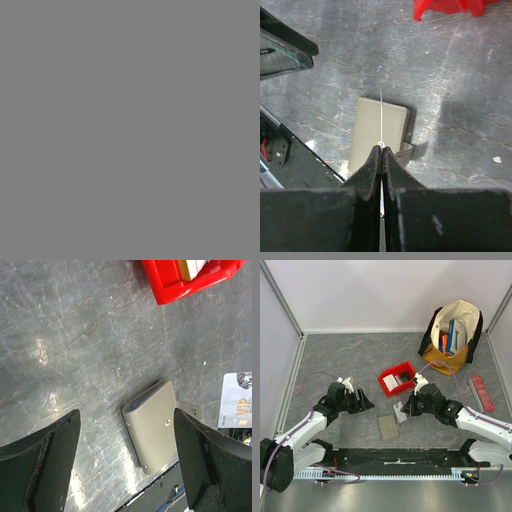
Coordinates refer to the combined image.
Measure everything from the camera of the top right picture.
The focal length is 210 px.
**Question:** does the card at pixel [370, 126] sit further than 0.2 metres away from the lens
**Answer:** Yep

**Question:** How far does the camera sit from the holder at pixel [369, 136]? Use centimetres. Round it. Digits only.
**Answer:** 27

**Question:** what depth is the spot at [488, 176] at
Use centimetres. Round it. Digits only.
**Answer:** 21

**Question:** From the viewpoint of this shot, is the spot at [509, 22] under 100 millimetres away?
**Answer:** Nope

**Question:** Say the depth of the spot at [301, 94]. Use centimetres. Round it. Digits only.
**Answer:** 36

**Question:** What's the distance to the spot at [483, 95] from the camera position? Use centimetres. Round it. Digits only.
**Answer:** 21

